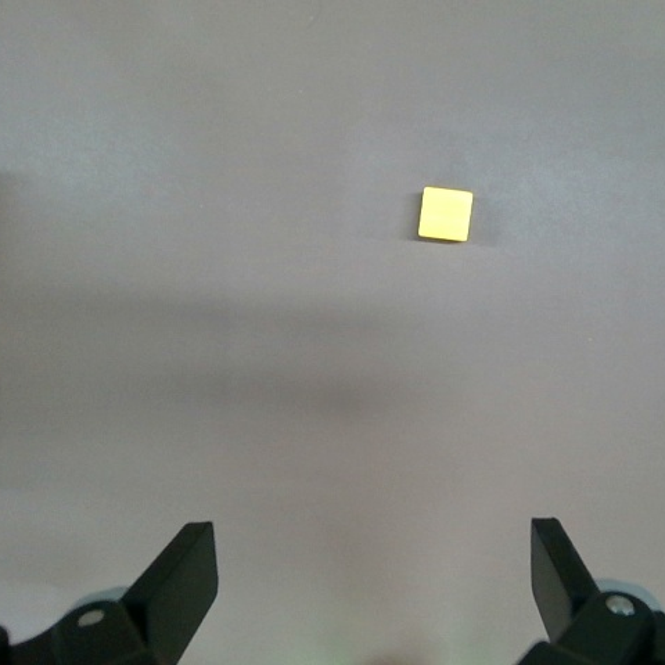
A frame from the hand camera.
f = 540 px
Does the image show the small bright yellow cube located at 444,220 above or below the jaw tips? above
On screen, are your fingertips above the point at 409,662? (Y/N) Y
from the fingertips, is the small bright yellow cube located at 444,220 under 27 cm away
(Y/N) N
